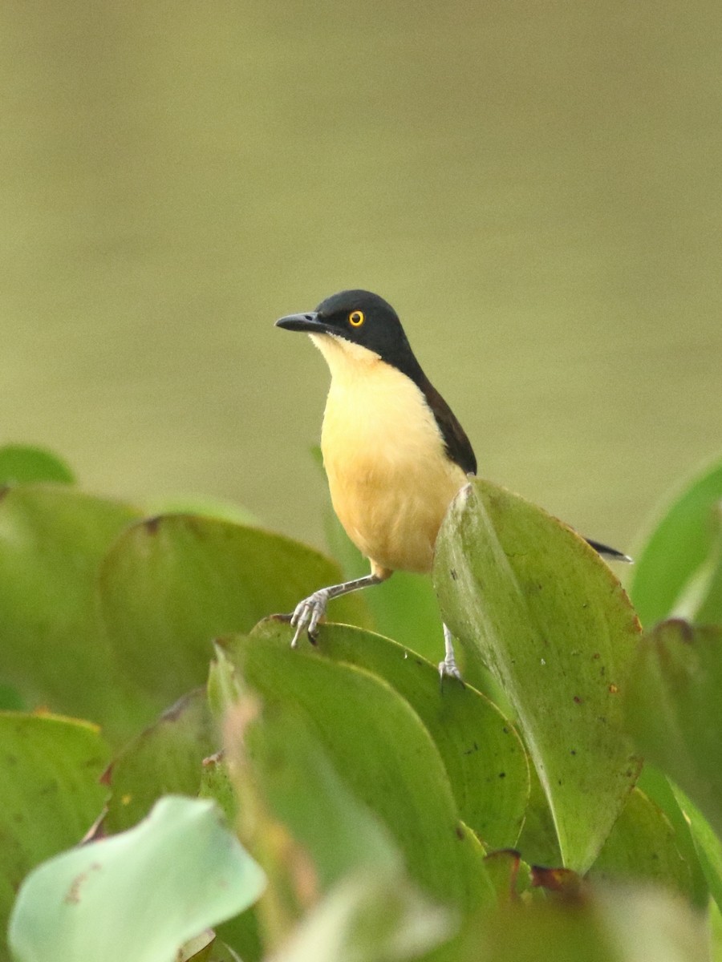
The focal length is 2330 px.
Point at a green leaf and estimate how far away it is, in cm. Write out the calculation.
Pixel: (547, 650)
Edge pixels: (480, 480), (610, 826)
Apparent size = √((610 − 480)² + (826 − 480)²) = 370 px
Physical size ≈ 13.8 cm
Depth = focal length × physical size ÷ apparent size = 2330 × 13.8 ÷ 370 = 86.9 cm
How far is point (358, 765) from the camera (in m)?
0.824
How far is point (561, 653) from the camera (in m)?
0.869
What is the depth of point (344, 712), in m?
0.824
